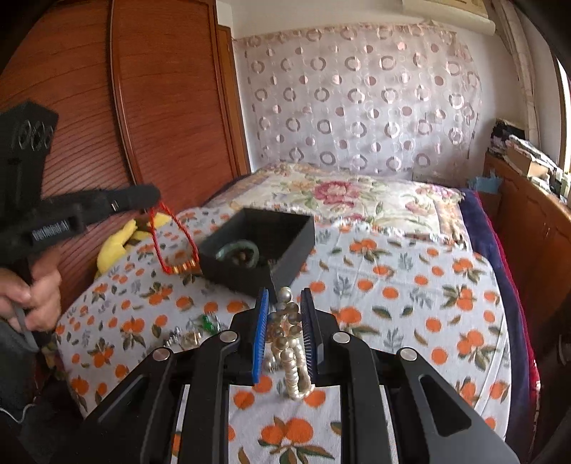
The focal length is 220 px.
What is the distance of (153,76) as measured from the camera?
2.236 ft

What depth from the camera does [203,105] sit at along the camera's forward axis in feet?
3.38

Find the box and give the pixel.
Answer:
[261, 246]

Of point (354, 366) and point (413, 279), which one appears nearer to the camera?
point (354, 366)

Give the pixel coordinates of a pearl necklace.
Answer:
[291, 357]

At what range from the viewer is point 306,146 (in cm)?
207.0

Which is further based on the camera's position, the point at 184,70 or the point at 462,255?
the point at 184,70

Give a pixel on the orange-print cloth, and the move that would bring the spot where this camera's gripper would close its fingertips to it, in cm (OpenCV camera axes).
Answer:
(410, 321), offset (14.3, 5.6, 8.0)

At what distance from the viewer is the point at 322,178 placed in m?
1.33

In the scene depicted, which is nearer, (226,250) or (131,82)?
(226,250)

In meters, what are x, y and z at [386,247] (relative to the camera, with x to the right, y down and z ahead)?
(0.160, 0.010, 0.319)

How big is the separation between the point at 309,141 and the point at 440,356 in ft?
7.10

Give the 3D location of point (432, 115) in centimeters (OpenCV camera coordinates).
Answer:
(127.9, -108.8, 134.6)

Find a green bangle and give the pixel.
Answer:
(237, 252)

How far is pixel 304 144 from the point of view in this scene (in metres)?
2.06

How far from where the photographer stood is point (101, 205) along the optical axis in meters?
0.11

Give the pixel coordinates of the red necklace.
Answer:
(175,246)

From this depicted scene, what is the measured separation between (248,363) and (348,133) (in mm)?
2126

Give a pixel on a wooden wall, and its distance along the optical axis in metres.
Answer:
[143, 107], 0.703 metres

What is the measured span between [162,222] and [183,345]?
55.2 centimetres

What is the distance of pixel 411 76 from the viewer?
123.4 cm

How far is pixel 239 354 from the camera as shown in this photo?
0.07 meters

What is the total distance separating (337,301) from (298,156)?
2.14 meters
